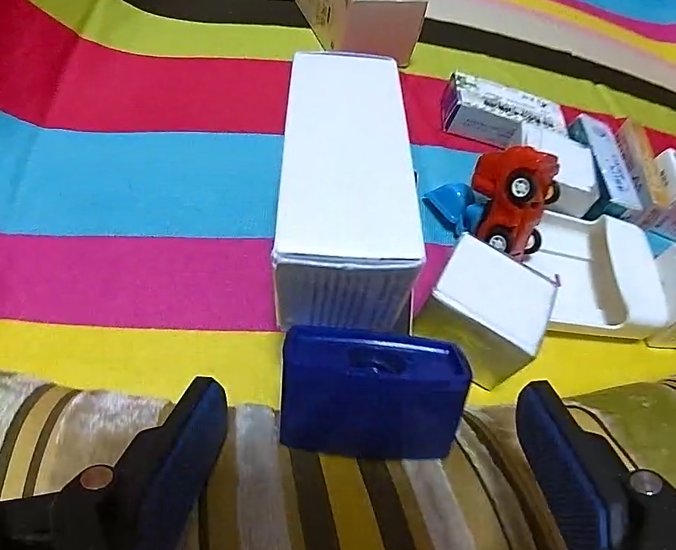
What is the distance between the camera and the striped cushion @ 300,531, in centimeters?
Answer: about 9.8 centimetres
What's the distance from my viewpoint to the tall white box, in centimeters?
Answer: about 11.8 centimetres
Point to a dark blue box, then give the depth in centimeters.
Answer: 373,394, 11.4 centimetres
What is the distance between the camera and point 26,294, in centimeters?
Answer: about 16.2 centimetres
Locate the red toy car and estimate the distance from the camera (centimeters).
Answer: 514,199, 17.8 centimetres
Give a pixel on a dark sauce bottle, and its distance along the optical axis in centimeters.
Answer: dark sauce bottle not found
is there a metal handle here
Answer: no
